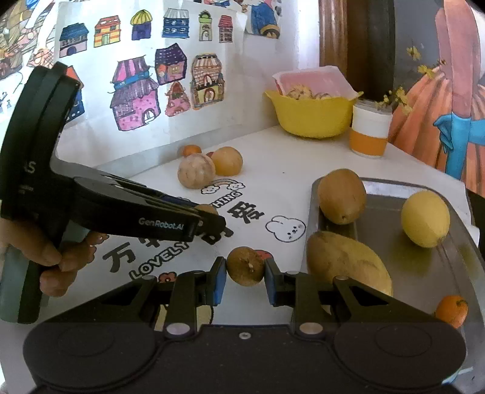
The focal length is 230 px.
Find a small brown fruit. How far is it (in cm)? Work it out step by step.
Location: (245, 264)
Endpoints: (245, 246), (245, 286)
Apparent span = 286 - 246 = 40 px
Physical span ≈ 2.4 cm
Depth = focal length * physical span / apparent span = 230 * 2.4 / 40 = 13.8 cm
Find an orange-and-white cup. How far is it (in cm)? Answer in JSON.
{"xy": [371, 123], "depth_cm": 35.4}
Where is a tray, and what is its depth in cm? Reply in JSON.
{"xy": [423, 275], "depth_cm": 15.9}
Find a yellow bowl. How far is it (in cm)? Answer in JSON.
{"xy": [310, 118], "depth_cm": 41.0}
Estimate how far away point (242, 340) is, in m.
0.05
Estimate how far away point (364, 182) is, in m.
0.28
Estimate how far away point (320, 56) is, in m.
0.48
